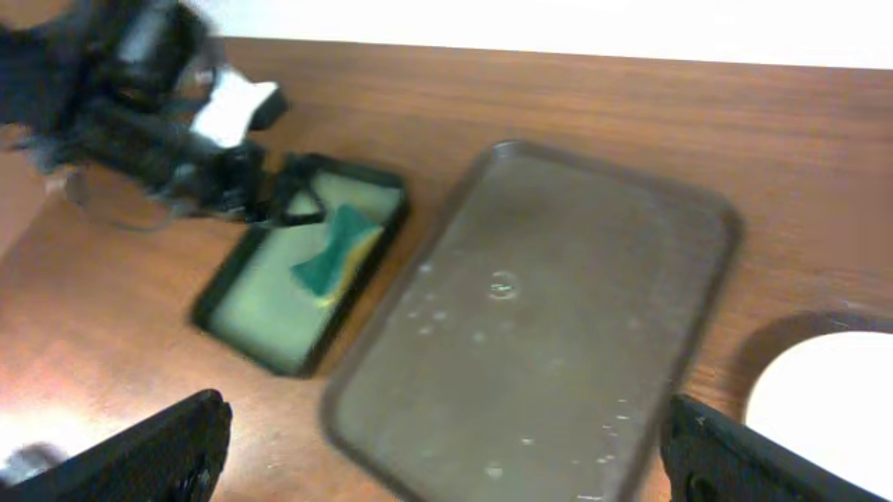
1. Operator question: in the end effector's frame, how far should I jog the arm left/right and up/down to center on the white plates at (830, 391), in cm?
Right 31.2 cm / down 18.3 cm.
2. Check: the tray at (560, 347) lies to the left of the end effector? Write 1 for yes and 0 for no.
0
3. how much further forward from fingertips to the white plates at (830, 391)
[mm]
213 mm.
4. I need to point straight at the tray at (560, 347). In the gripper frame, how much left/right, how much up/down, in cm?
Right 11.3 cm / down 20.0 cm.
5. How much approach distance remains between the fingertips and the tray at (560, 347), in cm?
29.2 cm.
